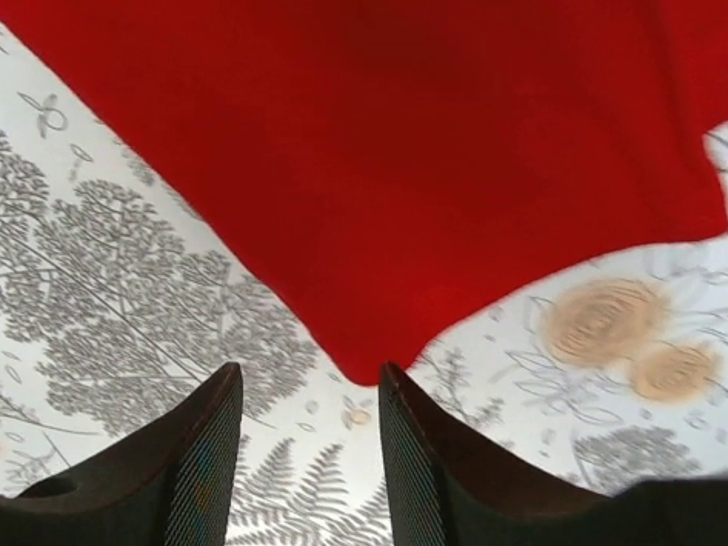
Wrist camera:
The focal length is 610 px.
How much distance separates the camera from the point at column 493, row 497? It's roughly 0.071 m from the lens.
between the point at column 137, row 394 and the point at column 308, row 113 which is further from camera The point at column 137, row 394 is more distant.
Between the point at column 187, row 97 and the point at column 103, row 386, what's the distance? Just about 0.120 m.
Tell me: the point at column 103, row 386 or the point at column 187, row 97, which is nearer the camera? The point at column 187, row 97, by the look of it.
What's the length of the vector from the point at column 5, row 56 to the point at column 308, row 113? Approximately 0.077 m.
